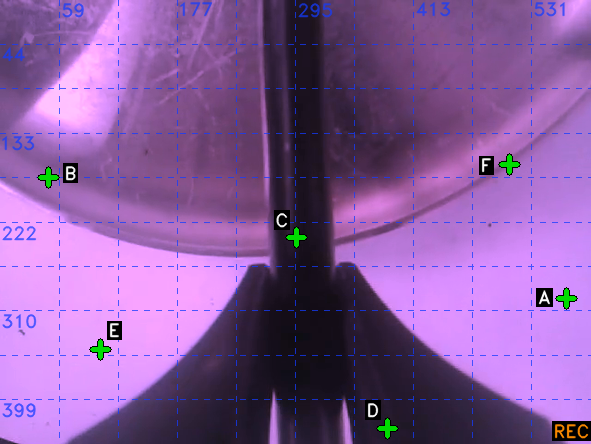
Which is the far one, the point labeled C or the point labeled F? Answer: The point labeled F.
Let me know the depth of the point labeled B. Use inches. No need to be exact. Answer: 6 inches.
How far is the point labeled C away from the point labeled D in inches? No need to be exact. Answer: 2 inches.
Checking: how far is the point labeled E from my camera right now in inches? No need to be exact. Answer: 8 inches.
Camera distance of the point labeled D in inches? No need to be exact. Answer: 3 inches.
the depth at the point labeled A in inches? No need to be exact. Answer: 7 inches.
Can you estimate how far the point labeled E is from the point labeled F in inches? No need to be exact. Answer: 7 inches.
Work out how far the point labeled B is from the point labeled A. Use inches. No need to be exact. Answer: 7 inches.
